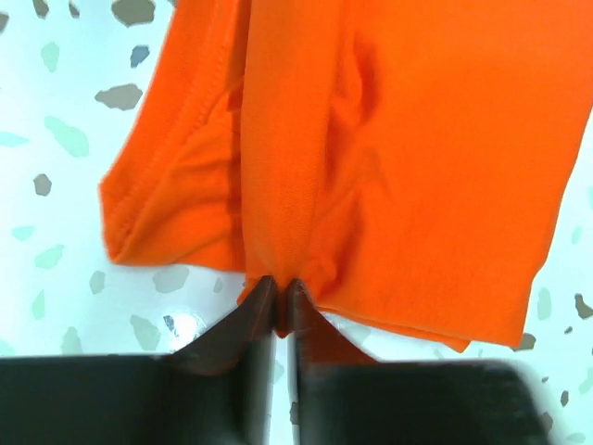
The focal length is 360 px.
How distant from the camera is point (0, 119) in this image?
6.42 inches

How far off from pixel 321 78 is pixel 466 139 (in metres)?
0.086

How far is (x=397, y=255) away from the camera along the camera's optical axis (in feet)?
0.601

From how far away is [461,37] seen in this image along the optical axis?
18.0 cm

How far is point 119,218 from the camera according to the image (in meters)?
0.169

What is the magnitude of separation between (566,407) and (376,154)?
21.3 cm

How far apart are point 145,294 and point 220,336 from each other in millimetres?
112

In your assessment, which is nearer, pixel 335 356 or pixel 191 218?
pixel 335 356

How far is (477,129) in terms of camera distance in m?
0.185

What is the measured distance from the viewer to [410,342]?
20.9 centimetres

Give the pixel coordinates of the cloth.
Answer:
[398, 158]

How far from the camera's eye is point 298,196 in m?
0.144

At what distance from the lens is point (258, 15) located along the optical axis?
14.9 centimetres

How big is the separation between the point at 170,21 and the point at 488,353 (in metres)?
0.251

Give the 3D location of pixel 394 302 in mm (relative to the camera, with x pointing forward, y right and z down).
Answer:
(185, 47, 40)

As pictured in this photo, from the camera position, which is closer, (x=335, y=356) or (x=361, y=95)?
(x=335, y=356)

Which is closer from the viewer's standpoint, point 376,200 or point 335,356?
point 335,356

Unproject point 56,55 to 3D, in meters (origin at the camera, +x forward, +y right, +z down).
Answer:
(0.164, -0.113, -0.078)
